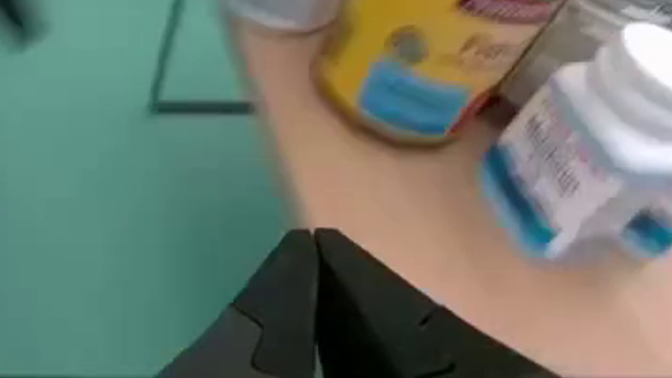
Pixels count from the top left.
> Figure out the depth difference between pixel [61, 78] and the closer pixel [85, 279]
Roughly is fine.
Roughly 8 centimeters.
> Tell me the distance from the viewpoint to pixel [57, 89]. Roughly is fine.
Roughly 39 centimeters.
> Could you work out the distance between pixel [264, 324] and pixel [61, 78]? Roughly is fine.
Roughly 39 centimeters.
> Figure out whether pixel [264, 324] or pixel [243, 249] is nearer the camera.
Pixel [264, 324].
> distance camera pixel [465, 258]
Roughly is fine.
Roughly 23 centimeters.
> Depth reading at pixel [117, 209]? Roughly is fine.
Roughly 36 centimeters.
> Say how far pixel [85, 279] is from pixel [243, 249]. Roughly is fine.
Roughly 10 centimeters.
